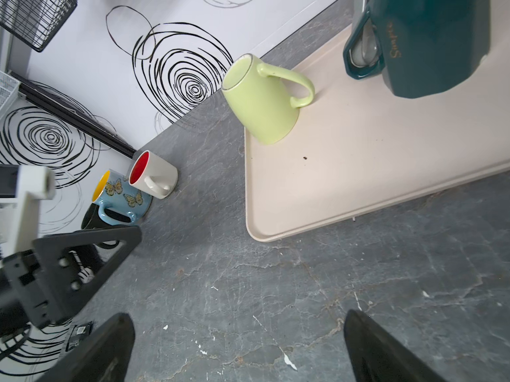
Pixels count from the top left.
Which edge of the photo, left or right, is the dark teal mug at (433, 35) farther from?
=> left
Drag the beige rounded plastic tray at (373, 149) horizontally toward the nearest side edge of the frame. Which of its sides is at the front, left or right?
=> right
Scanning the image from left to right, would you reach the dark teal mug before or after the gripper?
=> after
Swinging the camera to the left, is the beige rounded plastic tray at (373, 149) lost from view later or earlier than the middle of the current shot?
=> earlier
